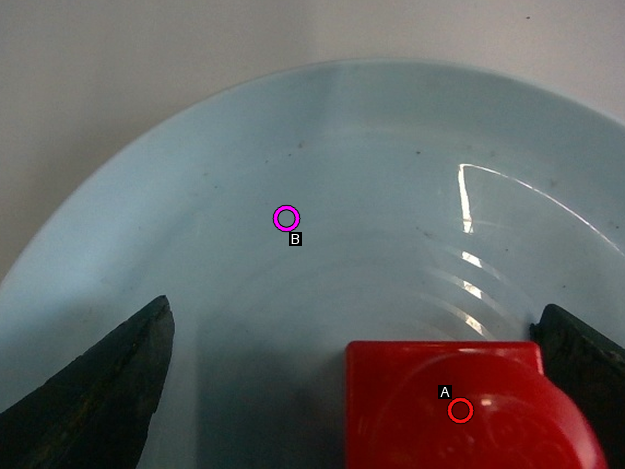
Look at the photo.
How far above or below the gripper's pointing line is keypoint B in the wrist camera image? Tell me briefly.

Approximately 12 millimeters up.

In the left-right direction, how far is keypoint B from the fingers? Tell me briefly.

17 millimeters left.

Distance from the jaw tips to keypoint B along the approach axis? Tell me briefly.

About 23 millimeters, forward only.

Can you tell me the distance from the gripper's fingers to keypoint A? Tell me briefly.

41 millimeters.

